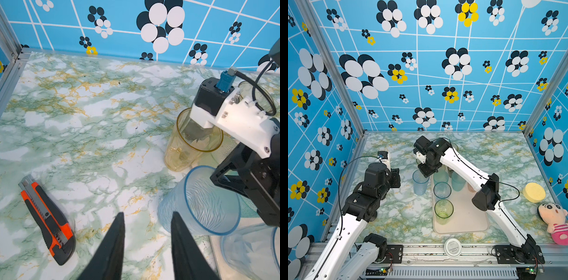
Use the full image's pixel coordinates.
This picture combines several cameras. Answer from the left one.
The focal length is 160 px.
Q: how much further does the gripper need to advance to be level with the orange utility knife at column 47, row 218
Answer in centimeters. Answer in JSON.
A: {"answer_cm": 12.1}
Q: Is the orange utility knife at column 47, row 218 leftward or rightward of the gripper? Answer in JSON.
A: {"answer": "left"}
